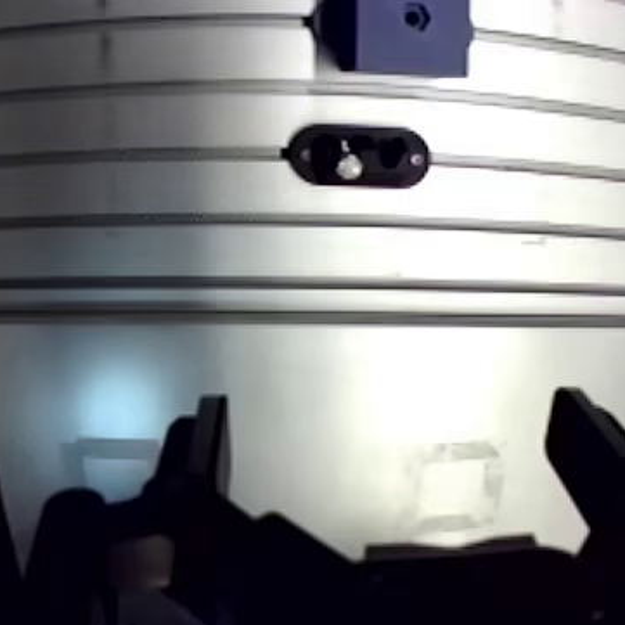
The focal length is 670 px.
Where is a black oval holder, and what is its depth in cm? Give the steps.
Location: (399, 154)
Endpoints: (283, 153), (430, 158)
Span in the image = sqrt((430 - 283)**2 + (158 - 153)**2) = 147 px
Physical span ~ 10.9 cm
Depth = focal length * physical span / span in the image = 670 * 10.9 / 147 = 49.7 cm
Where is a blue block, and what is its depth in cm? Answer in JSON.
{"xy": [378, 38], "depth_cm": 38.6}
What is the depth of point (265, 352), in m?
0.525
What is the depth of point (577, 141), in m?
0.478
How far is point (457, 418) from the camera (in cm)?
55.3
